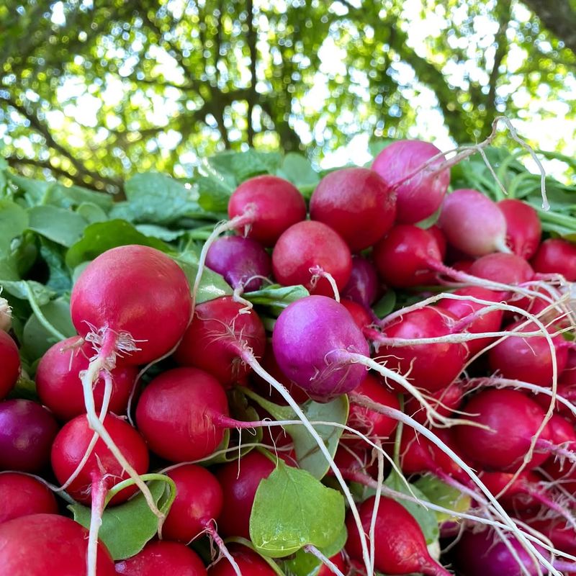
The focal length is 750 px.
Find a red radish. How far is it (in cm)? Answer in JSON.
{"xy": [133, 306], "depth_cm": 25.1}
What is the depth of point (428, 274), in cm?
34.2
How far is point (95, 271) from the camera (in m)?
0.257
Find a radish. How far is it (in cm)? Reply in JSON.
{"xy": [70, 385], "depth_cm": 26.4}
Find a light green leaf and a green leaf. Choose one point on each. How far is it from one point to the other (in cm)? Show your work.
Light green leaf: pixel (294, 513), depth ≈ 25.8 cm
Green leaf: pixel (304, 436), depth ≈ 28.0 cm
Gap in the image plane ≈ 2.2 cm
Depth gap = 28.0 - 25.8 = 2.2 cm
Straight-line distance = √(gap in the image plane² + depth gap²) = √(2.2² + 2.2²) = 3.1 cm
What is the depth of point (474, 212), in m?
0.366
